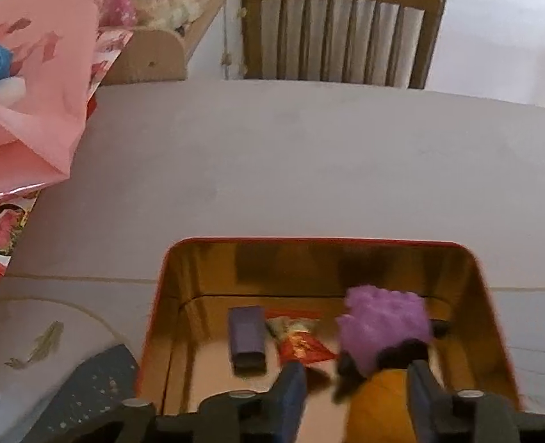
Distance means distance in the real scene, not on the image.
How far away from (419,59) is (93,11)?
0.830 meters

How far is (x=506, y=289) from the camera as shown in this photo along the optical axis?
1.055ft

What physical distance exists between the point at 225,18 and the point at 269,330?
0.684 meters

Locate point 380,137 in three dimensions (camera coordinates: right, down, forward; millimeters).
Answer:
(107, -85, 469)

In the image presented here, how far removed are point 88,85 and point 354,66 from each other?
0.901 metres

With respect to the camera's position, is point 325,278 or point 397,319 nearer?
point 397,319

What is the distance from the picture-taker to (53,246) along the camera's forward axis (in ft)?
1.202

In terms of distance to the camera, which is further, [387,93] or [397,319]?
[387,93]

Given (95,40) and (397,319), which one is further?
(95,40)

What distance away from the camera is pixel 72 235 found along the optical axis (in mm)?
377

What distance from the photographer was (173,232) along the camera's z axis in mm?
375

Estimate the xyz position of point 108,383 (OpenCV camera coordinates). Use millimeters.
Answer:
(-106, 98, 276)

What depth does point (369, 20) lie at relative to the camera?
1036mm

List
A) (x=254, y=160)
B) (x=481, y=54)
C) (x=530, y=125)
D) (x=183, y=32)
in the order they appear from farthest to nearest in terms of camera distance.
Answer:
(x=481, y=54) > (x=183, y=32) > (x=530, y=125) > (x=254, y=160)

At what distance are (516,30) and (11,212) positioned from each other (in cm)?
121.3

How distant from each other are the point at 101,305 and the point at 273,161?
0.205 m

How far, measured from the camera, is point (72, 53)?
0.343m

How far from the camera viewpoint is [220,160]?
44.5cm

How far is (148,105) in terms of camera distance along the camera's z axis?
0.529 meters

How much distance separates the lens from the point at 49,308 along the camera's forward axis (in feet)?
1.052

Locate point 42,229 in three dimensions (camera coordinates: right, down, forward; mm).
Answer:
(-201, 4, 382)

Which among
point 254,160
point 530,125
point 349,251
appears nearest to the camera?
point 349,251

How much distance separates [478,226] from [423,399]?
29.9cm
